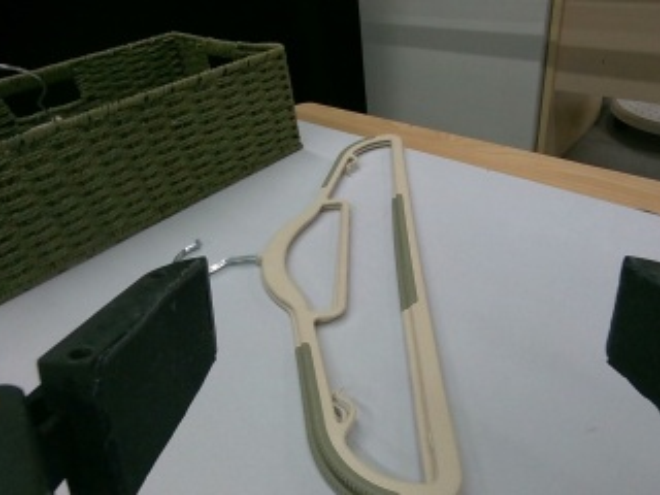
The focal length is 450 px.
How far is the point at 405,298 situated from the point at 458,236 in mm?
88

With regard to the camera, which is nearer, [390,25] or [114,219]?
[114,219]

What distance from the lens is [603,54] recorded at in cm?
120.5

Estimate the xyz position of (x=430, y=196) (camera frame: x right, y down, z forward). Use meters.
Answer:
(0.097, -0.049, 0.425)

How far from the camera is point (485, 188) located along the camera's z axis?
0.422 meters

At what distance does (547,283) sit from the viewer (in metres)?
0.310

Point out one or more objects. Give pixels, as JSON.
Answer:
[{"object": "metal hook", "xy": [1, 67]}]

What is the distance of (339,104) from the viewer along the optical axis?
1.666 m

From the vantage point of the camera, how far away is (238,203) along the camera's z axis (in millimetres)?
477

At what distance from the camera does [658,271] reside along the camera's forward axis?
2.97 inches

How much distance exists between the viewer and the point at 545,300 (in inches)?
11.76

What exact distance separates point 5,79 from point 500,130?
1.385 meters

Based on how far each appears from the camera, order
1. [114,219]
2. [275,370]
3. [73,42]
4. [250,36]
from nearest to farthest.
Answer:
[275,370] < [114,219] < [73,42] < [250,36]

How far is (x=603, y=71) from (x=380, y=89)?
80.0 centimetres

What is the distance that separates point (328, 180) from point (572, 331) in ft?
0.911

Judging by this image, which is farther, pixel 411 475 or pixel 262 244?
pixel 262 244

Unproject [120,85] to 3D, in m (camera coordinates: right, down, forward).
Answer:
(-0.283, -0.221, 0.635)

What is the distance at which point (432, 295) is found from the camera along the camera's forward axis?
32.1 cm
